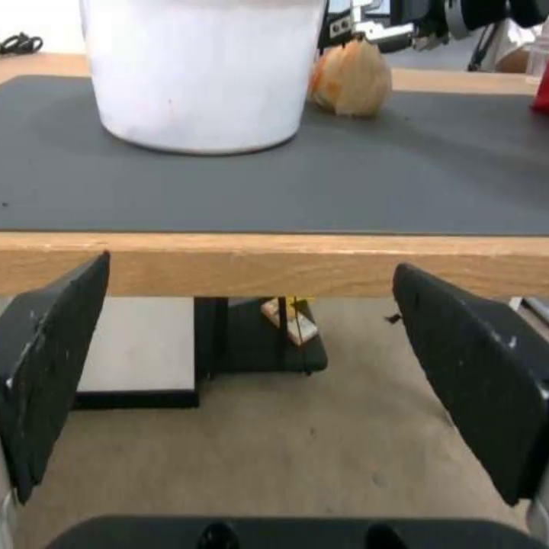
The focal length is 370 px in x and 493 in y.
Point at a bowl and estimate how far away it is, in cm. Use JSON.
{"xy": [199, 72], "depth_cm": 26.5}
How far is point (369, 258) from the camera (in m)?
0.214
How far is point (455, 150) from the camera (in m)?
0.340
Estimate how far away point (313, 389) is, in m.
1.232
